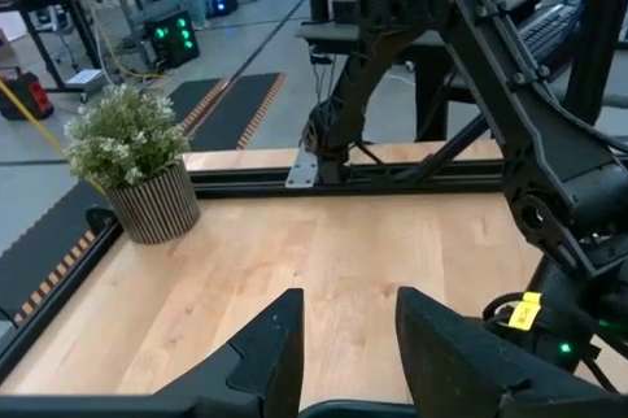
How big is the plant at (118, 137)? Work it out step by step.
Actual span ≈ 16.7 cm
Endpoints: (68, 162), (172, 112)
Span in the image = √((172 − 68)² + (162 − 112)²) = 115 px
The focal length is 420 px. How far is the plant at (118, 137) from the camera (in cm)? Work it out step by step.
Distance from the camera = focal length × actual span / span in the image = 420 × 16.7 / 115 = 61.0 cm
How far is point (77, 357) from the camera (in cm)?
52.9
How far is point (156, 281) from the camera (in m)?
0.622
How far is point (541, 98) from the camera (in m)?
0.310
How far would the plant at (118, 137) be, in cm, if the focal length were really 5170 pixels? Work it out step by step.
Distance from the camera = focal length × actual span / span in the image = 5170 × 16.7 / 115 = 750.8 cm
